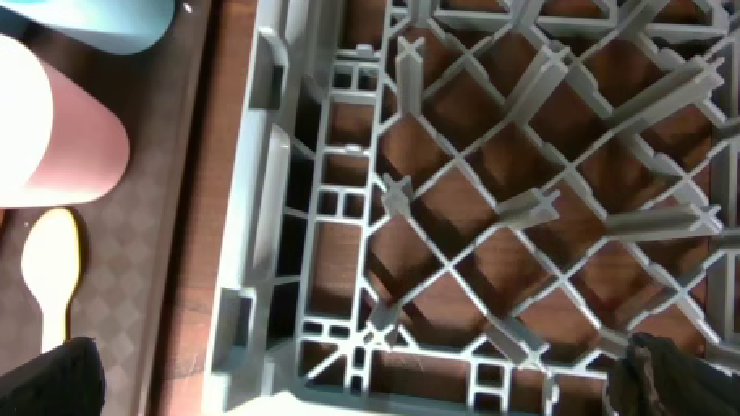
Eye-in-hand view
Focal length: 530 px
The gap between the jaw tips and the grey lattice plastic rack @ (323, 337) is about 17.4 cm.
